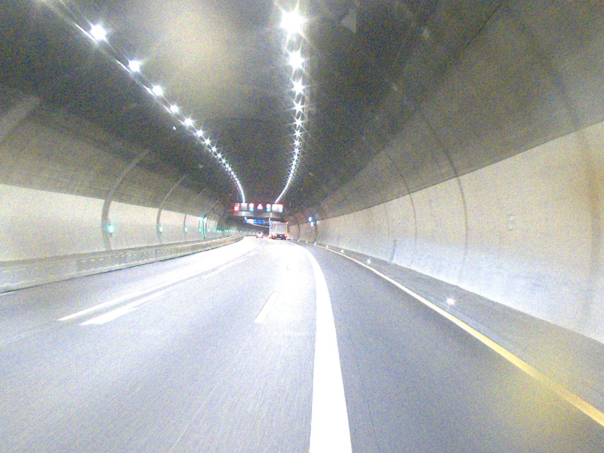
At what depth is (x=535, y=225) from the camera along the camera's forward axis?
1465 centimetres

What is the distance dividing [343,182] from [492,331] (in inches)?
1751

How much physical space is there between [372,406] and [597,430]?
191 centimetres

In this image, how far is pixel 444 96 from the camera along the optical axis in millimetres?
18097

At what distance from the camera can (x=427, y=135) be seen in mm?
22361

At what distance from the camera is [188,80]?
116 ft

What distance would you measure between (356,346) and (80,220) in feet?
115

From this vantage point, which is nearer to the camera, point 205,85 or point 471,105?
point 471,105

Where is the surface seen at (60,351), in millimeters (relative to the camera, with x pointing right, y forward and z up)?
(-2985, 9663, -1482)

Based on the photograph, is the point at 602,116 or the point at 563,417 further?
the point at 602,116

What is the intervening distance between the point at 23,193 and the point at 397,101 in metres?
18.4

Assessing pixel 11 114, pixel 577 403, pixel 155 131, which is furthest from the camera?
pixel 155 131

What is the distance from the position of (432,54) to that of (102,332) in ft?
30.3

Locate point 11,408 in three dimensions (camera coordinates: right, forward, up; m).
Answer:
(-2.46, 6.64, -1.48)

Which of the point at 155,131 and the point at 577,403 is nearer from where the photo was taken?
the point at 577,403

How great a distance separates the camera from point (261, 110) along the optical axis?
4282cm

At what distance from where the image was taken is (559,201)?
13028 millimetres

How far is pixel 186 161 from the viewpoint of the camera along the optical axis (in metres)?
60.5

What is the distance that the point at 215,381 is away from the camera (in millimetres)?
7786

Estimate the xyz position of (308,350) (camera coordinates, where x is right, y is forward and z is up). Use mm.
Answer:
(87, 10006, -1546)

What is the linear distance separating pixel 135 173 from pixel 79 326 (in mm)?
39493

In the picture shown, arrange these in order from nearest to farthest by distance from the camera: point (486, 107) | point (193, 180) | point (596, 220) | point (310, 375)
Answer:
1. point (310, 375)
2. point (596, 220)
3. point (486, 107)
4. point (193, 180)

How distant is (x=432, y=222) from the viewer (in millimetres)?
27443
